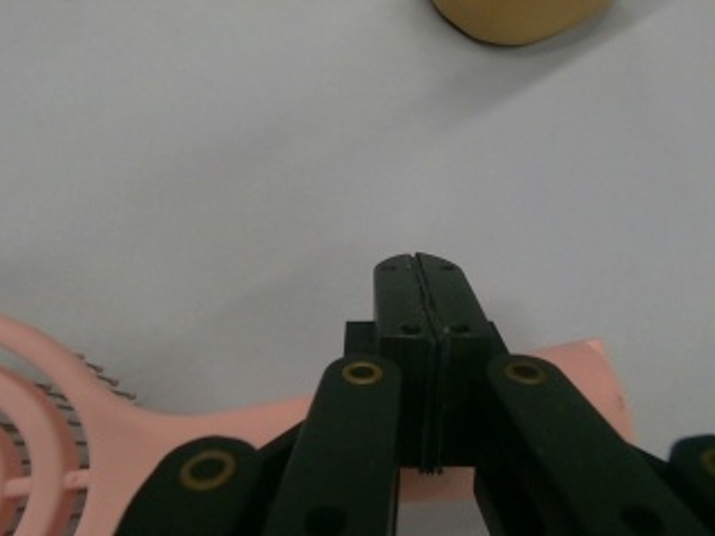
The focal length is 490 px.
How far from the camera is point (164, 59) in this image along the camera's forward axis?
0.181 meters

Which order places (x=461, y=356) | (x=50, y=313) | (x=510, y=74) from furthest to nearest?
(x=510, y=74) → (x=50, y=313) → (x=461, y=356)

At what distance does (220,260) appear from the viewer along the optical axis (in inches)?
5.68

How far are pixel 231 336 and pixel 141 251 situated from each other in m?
0.040

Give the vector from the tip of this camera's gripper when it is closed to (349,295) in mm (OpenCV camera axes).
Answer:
(-13, 1, 26)

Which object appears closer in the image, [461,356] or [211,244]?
[461,356]

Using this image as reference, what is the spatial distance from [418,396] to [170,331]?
0.287ft

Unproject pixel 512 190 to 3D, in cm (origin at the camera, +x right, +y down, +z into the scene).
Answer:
(5.0, -2.5, 15.5)

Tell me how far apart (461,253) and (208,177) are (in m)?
0.084

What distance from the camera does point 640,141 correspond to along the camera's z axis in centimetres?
16.4

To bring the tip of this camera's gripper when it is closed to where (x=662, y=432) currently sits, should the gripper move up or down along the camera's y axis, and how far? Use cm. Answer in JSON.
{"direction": "down", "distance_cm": 3.5}

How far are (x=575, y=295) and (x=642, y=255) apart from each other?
0.027 meters

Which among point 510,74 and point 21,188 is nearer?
point 21,188

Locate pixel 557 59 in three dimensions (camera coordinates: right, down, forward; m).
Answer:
(0.075, -0.079, 0.181)

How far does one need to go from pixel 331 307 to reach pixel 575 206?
8.3 cm

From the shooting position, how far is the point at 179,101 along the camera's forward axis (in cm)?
17.2

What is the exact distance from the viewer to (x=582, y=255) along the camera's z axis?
0.145 m

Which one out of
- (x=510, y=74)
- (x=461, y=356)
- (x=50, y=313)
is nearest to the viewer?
(x=461, y=356)

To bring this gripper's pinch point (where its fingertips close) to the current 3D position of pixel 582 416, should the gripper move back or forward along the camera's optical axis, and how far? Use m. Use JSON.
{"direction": "back", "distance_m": 0.057}

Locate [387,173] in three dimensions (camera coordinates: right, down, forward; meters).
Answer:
(0.010, -0.031, 0.158)

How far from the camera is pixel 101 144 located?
16.4 centimetres

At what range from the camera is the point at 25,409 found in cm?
10.1

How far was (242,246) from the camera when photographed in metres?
0.146

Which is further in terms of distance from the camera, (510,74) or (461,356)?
(510,74)

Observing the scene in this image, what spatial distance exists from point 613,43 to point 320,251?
143mm

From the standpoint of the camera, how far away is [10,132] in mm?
166

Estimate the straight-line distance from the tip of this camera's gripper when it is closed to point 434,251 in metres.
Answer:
0.037
